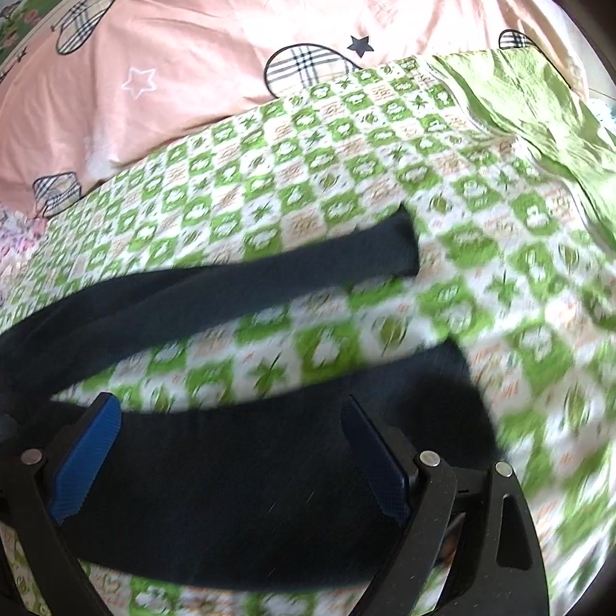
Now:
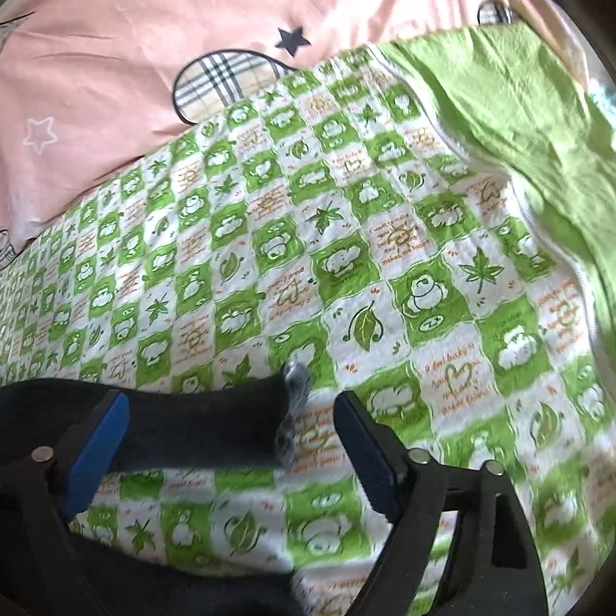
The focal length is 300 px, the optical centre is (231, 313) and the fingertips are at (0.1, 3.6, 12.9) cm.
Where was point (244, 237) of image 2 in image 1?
[337, 164]
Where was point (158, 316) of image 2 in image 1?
[263, 216]
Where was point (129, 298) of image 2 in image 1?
[228, 209]
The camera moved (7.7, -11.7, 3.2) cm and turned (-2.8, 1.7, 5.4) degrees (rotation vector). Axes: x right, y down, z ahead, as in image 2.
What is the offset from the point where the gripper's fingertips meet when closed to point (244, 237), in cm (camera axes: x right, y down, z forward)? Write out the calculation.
Match in image 1: (337, 164)
Lens distortion: too large to triangulate
Depth ≈ 23.6 cm
Right of the camera = (x - centre x) * depth / focal length = (244 - 231) * 23.6 / 300 = 1.0 cm
Down from the camera = (y - centre y) * depth / focal length = (237 - 313) * 23.6 / 300 = -6.0 cm
From the fingertips = (right, down, depth) - fingertips = (1.0, -6.0, 23.6) - (0.1, 3.6, 12.9) = (0.9, -9.6, 10.7) cm
Would closing now pinch that exact spot? no
